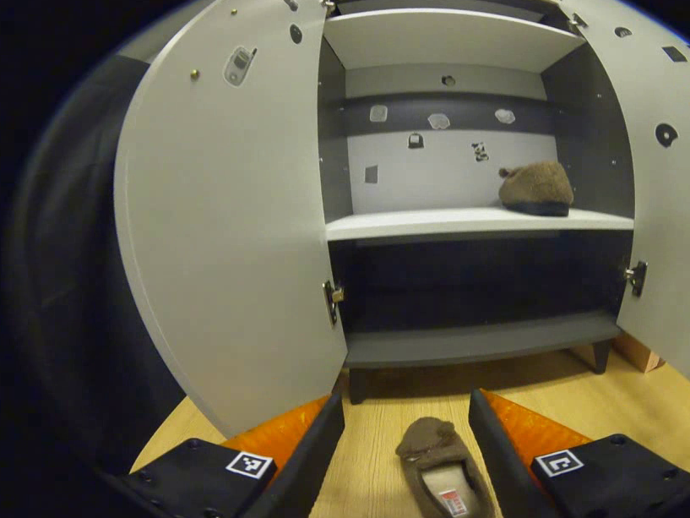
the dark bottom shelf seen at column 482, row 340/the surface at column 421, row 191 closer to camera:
the dark bottom shelf seen at column 482, row 340
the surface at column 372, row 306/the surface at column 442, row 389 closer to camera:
the surface at column 442, row 389
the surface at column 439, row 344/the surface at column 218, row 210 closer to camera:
the surface at column 218, row 210
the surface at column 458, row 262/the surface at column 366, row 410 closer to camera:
the surface at column 366, row 410
